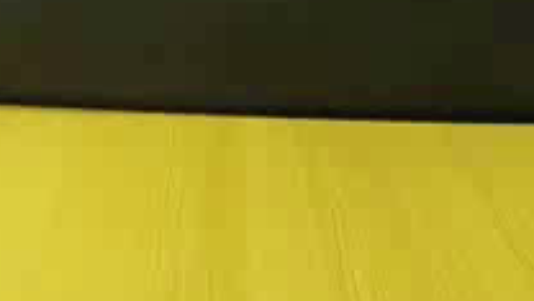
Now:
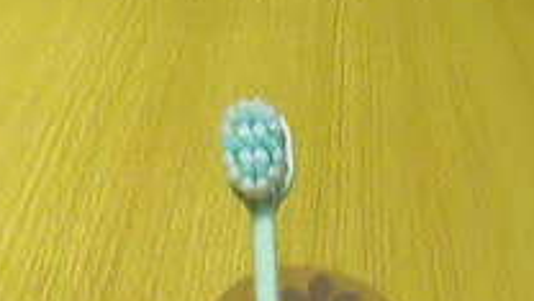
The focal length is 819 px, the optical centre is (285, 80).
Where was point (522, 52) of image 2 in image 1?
[507, 218]
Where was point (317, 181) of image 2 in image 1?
out of view
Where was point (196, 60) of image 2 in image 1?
[227, 294]
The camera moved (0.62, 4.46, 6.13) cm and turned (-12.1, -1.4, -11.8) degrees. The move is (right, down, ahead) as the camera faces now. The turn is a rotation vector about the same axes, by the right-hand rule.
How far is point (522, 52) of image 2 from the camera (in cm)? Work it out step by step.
Match in image 1: (507, 218)
Lens distortion: too large to triangulate
Estimated depth ≈ 52.5 cm
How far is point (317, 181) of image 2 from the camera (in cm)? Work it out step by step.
Match in image 1: out of view, so can't triangulate
Estimated depth ≈ 36.3 cm
